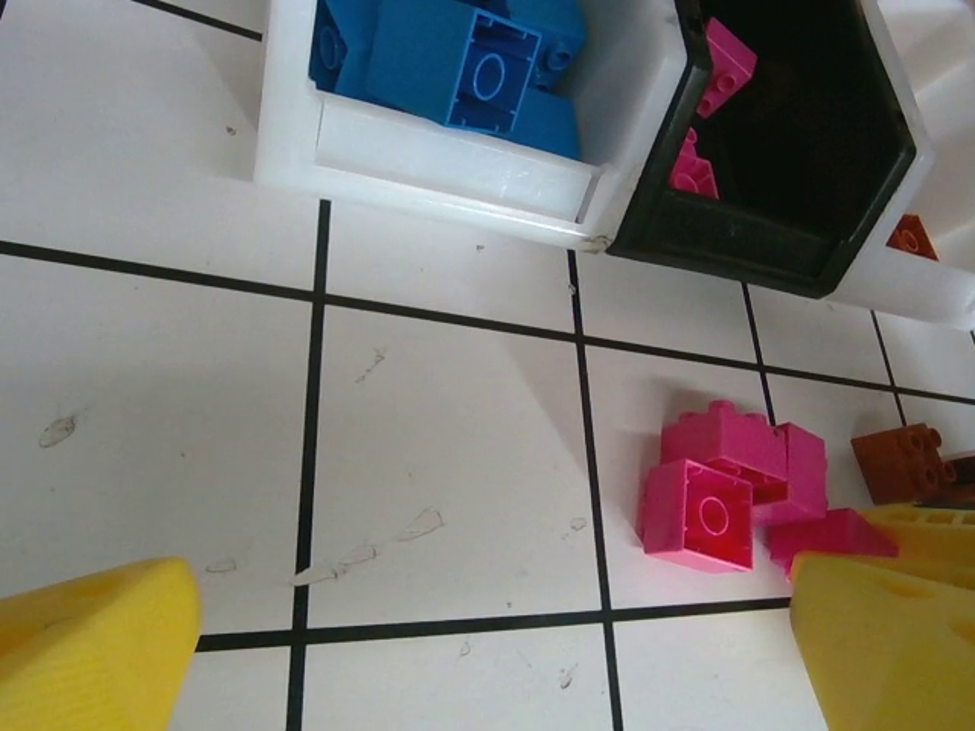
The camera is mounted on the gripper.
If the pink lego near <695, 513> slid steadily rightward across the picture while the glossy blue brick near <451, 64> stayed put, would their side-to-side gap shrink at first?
No
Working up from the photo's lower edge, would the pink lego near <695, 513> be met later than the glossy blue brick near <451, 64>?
No
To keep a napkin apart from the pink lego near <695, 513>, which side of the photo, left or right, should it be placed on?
Left
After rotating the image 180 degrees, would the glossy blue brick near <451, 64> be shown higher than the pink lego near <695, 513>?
No
